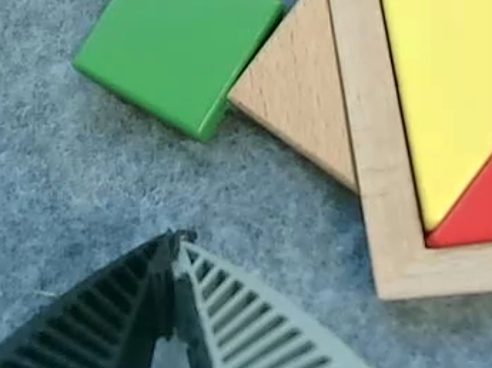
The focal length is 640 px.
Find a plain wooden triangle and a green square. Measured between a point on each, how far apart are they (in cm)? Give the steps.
Plain wooden triangle: pixel (298, 84), depth ≈ 13.8 cm
Green square: pixel (180, 37), depth ≈ 14.5 cm
Offset in the image plane ≈ 2.8 cm
Depth offset = 14.5 - 13.8 = 0.7 cm
Straight-line distance = √(offset in the image plane² + depth offset²) = √(2.8² + 0.7²) = 2.9 cm
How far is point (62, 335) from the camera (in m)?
0.101
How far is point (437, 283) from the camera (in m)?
0.123
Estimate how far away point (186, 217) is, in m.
0.149
